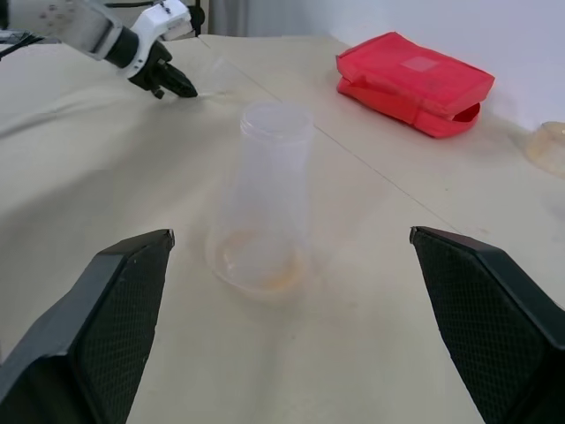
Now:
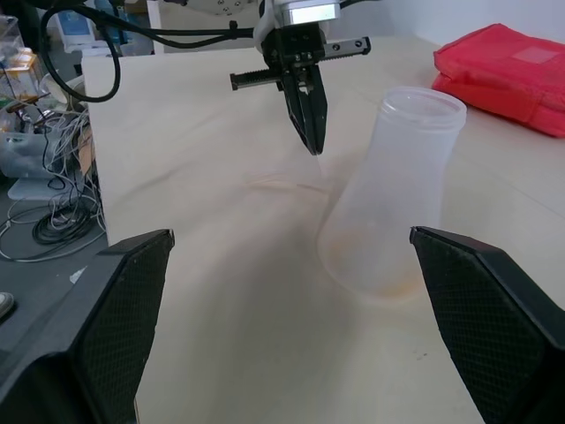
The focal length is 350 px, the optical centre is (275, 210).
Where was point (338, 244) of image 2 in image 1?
[226, 244]
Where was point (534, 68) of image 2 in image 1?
[418, 76]
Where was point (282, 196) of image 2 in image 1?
[177, 198]
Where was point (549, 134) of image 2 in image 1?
[429, 135]
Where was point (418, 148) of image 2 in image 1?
[274, 159]
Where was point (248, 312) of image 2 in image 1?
hidden
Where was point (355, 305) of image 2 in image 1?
[236, 301]
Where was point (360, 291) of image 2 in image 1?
[243, 288]
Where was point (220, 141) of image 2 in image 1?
[118, 142]
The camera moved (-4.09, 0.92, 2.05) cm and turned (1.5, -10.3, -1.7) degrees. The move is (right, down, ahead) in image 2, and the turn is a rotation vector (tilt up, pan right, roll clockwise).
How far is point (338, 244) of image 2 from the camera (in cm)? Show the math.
In image 1: (226, 244)
Lens distortion: small
Without the rotation = (226, 244) rotated by (-1.5, 10.3, 1.7) degrees = (288, 252)
Disparity in x = 288 - 338 = -50 px
Pixels from centre = 288 - 275 = 13 px
Depth = (focal length * move right - pixels from centre * move ahead) / disparity = (350 * (-4.09) - 13 * 2.05) / (-50) = (-1431.5 - 26.65) / (-50) = -1458.15 / (-50) = 29.2 cm
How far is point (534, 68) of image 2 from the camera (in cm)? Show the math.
In image 1: (418, 76)
Lens distortion: too large to triangulate
Depth ~ 51.8 cm
